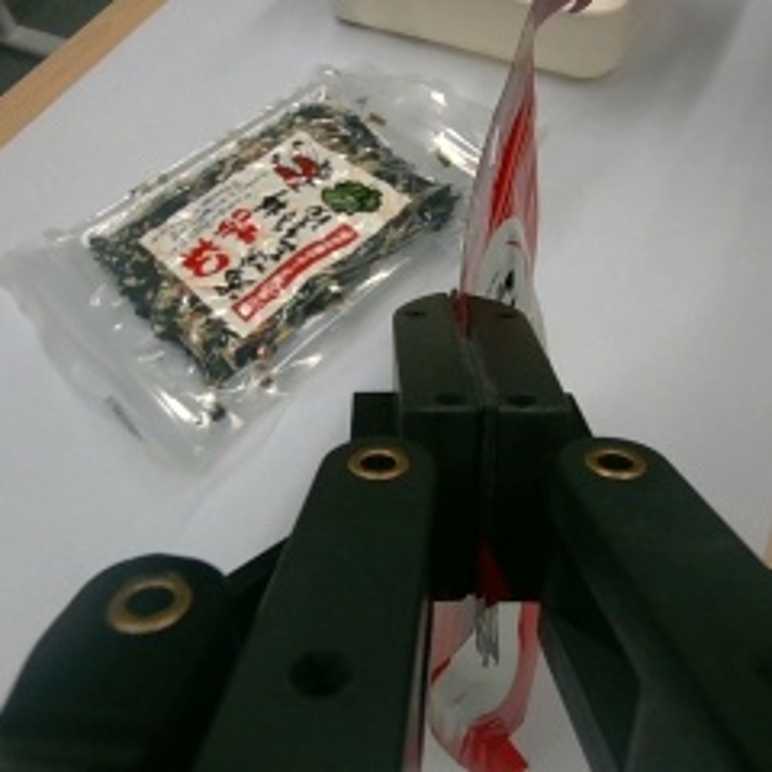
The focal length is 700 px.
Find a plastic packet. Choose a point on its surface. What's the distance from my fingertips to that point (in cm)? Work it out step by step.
Where the fingertips would meet: pixel (439, 356), depth: about 10.8 cm
Plastic packet: pixel (188, 297), depth: about 36.0 cm
Ahead = object depth - fingertip depth = 36.0 - 10.8 = 25.2 cm
Right of the fingertips: about -11.8 cm
Down from the fingertips: about -4.1 cm
Straight-line distance = sqrt(ahead^2 + right^2 + down^2) = sqrt(25.2^2 + (-11.8)^2 + (-4.1)^2) = 28.1 cm
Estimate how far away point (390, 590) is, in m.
0.061
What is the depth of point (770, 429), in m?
0.314
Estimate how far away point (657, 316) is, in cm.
34.9
